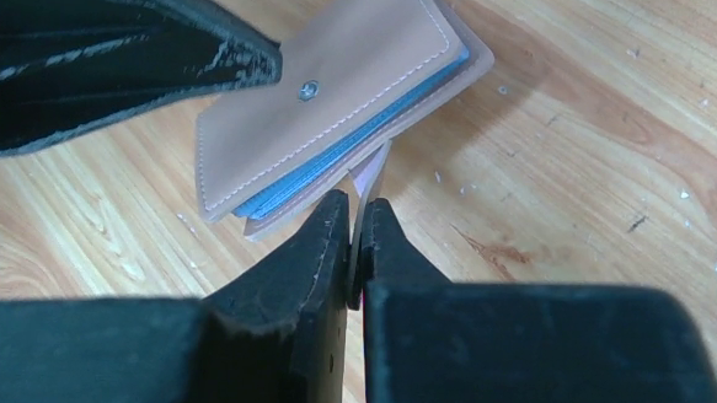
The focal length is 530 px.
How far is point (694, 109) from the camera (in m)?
0.170
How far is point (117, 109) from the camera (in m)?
0.139
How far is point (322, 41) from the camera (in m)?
0.191
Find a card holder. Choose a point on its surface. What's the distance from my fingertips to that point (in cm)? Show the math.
Where the fingertips would meet: pixel (358, 204), depth ≈ 14.9 cm
Card holder: pixel (383, 58), depth ≈ 16.8 cm
Forward = object depth − fingertip depth = 16.8 − 14.9 = 1.9 cm
Right of the fingertips ≈ 0.7 cm
Down from the fingertips ≈ -4.4 cm
Straight-line distance = √(forward² + right² + down²) = √(1.9² + 0.7² + (-4.4)²) = 4.8 cm
